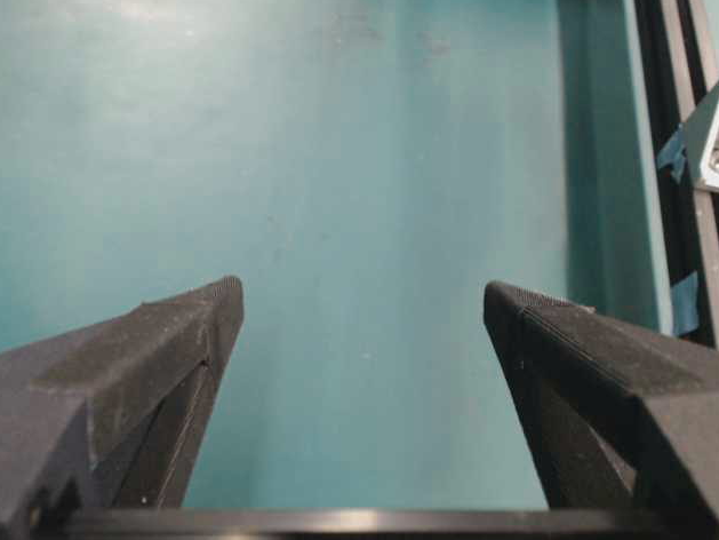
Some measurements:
Query: Is the spot at column 295, row 347 further away from the camera than the spot at column 407, row 80? Reply YES or NO.
Result: NO
Query: If I'm looking through this camera, how far away is the spot at column 121, row 262?
Result: approx. 22.5 centimetres
Query: how far away is the spot at column 143, row 128 from the camera in this shot
Result: approx. 25.3 centimetres
